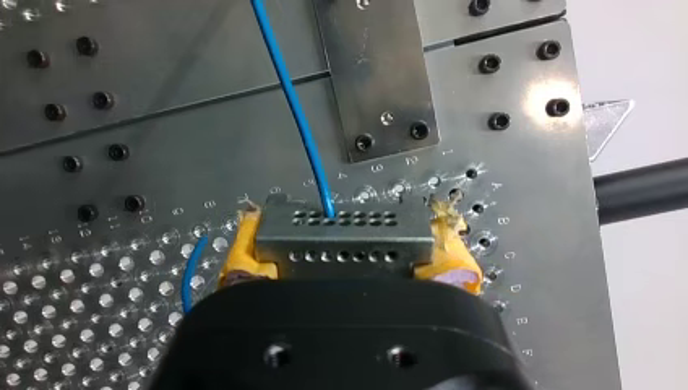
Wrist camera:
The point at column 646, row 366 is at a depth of 31.0 centimetres.
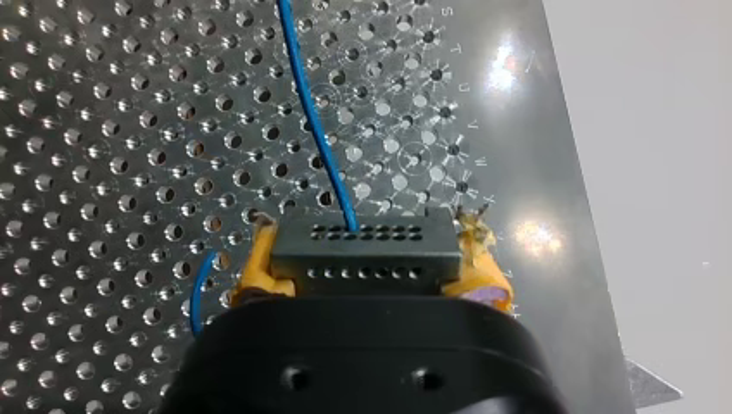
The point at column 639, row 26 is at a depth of 27.6 centimetres.
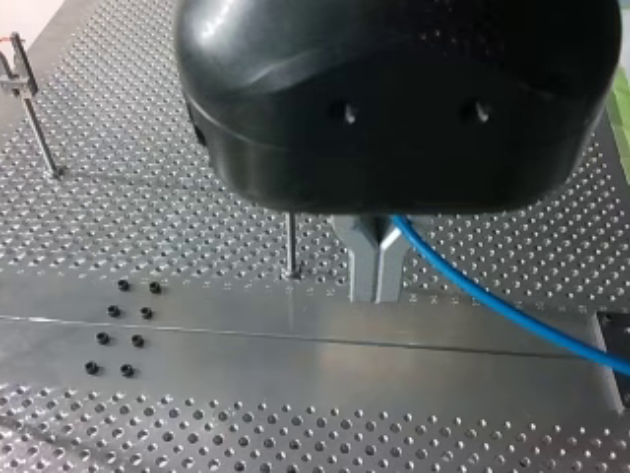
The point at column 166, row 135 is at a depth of 74.0 centimetres.
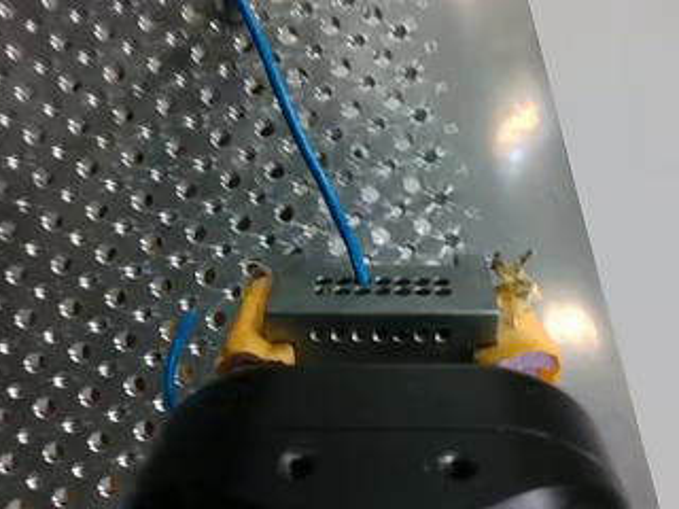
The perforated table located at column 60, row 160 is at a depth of 29.5 centimetres.
